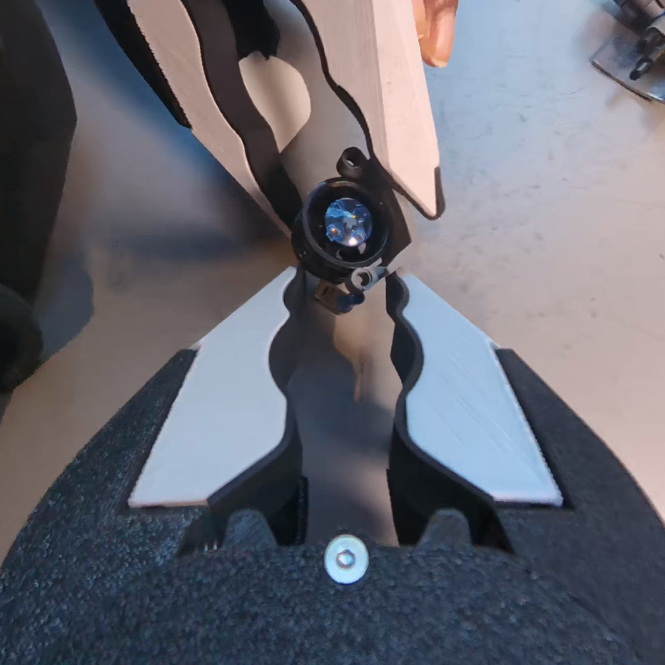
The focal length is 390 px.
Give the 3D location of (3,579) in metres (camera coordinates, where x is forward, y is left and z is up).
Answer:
(0.058, 0.044, -0.033)

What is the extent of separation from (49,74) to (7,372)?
123 mm

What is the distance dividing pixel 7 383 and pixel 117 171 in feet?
0.321

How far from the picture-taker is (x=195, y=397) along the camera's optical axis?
0.083 m

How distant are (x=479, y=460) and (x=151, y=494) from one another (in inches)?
2.16

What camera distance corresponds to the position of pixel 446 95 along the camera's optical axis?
0.585ft

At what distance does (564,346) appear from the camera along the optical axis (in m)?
0.155

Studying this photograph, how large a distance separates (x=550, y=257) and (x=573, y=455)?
0.119 m

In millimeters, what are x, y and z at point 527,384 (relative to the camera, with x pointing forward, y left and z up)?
(83, -42, -11)

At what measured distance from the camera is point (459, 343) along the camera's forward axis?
0.311ft

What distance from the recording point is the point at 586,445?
7.1 centimetres

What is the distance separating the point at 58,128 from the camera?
0.552 feet

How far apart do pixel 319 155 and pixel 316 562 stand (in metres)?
0.165

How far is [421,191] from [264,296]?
0.058 metres

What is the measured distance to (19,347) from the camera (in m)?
0.151

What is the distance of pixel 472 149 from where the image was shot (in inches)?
6.80

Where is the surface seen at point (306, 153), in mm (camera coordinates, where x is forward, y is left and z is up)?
(176, 11, 83)

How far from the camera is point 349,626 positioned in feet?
0.158
